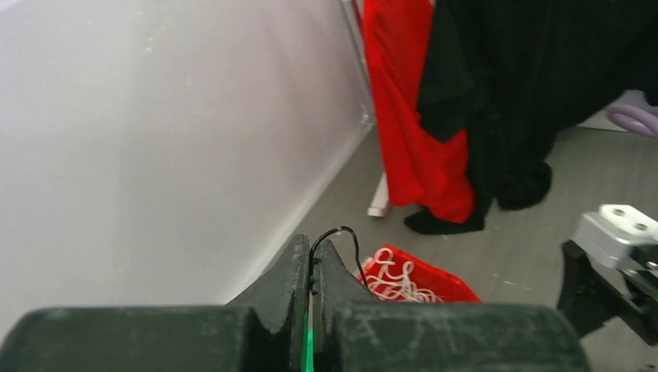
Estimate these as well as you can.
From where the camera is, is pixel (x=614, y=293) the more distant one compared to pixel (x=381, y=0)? no
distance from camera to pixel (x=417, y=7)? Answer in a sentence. Pixel (x=417, y=7) appears at a camera distance of 751 mm.
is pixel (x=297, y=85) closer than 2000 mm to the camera yes
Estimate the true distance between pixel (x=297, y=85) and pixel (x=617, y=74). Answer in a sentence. distance from pixel (x=297, y=85) to pixel (x=617, y=74) is roughly 563 mm
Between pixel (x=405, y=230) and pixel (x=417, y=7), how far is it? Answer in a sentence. The 3D distance between pixel (x=417, y=7) and pixel (x=405, y=230) comes to 422 mm.
